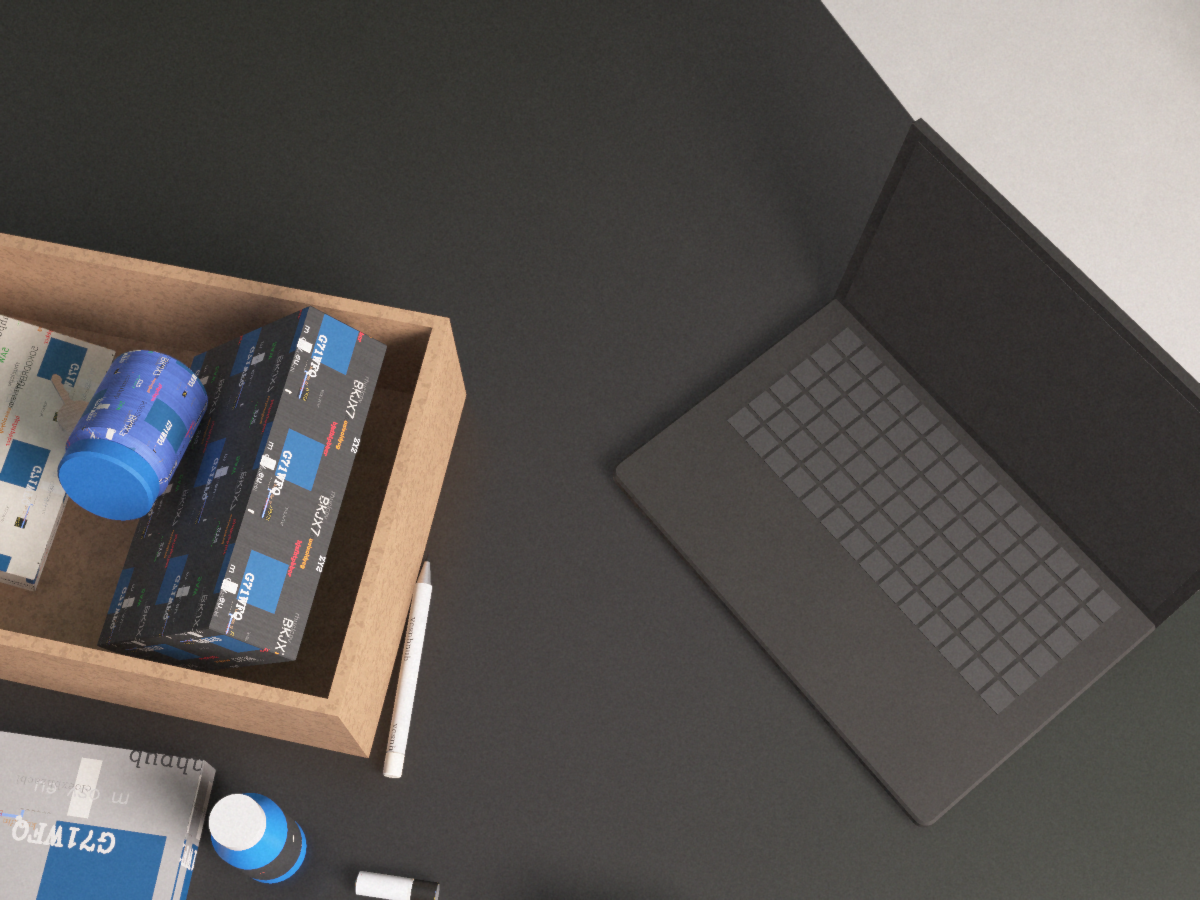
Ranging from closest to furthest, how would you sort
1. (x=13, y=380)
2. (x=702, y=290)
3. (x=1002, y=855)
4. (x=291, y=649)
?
(x=291, y=649) < (x=1002, y=855) < (x=13, y=380) < (x=702, y=290)

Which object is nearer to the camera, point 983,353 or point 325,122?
point 983,353

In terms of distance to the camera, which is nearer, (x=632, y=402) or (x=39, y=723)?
(x=39, y=723)

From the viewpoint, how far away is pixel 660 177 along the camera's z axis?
1223 millimetres

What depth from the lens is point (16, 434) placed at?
109.9 cm

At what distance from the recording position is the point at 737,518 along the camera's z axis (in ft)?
3.65

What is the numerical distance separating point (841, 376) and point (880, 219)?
4.71 inches

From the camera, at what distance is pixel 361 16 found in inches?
50.42

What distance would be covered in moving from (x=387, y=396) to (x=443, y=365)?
110 millimetres

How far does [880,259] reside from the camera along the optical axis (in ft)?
3.62

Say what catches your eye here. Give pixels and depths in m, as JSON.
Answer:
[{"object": "box", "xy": [249, 500], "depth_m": 0.965}, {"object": "marker", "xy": [408, 674], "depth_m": 1.075}]

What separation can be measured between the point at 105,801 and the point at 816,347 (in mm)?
555

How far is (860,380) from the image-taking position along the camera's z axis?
1.15 m

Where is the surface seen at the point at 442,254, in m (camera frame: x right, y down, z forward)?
(-0.114, -0.141, 1.202)

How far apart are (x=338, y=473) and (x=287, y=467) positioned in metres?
0.04

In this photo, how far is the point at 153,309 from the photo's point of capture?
3.668 ft

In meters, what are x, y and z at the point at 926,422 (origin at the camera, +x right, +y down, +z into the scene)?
(0.222, -0.019, 1.133)

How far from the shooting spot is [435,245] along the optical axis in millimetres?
1205
